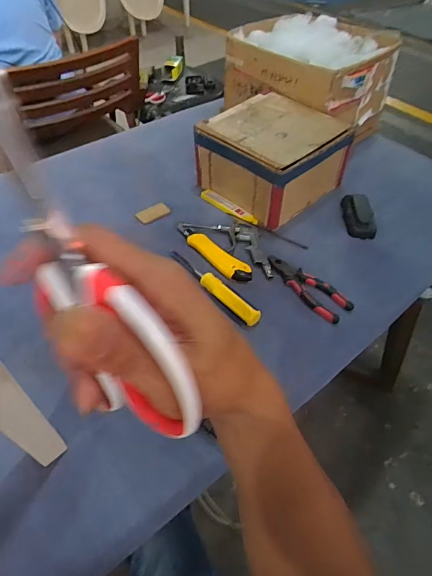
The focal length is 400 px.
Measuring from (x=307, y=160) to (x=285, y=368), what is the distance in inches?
14.15

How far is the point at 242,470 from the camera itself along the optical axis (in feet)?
0.86

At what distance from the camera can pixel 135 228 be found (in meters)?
0.75

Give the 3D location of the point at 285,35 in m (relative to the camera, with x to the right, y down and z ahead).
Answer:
(0.147, -0.532, 0.847)

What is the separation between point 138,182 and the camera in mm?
830

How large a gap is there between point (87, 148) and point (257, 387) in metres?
0.86

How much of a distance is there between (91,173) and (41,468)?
603mm

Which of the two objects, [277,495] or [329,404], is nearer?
[277,495]

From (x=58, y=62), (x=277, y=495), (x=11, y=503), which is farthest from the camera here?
(x=58, y=62)

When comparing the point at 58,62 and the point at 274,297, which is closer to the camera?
the point at 274,297

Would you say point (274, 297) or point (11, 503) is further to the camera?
point (274, 297)

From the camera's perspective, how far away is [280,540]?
10.91 inches

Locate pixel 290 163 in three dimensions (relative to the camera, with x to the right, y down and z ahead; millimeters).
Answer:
(125, -211, 679)

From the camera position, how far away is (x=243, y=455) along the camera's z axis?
10.13 inches

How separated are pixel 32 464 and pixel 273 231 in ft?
1.75

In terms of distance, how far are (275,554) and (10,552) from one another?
0.29 metres

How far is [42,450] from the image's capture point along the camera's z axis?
0.47 meters

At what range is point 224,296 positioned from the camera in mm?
607

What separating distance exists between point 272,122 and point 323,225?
0.22 metres

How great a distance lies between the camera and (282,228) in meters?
0.76

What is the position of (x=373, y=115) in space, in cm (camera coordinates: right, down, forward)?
(36.7, -40.2, 93.6)

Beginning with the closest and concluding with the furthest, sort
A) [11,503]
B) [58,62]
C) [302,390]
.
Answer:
[11,503] < [302,390] < [58,62]

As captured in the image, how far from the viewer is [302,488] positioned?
0.889 feet
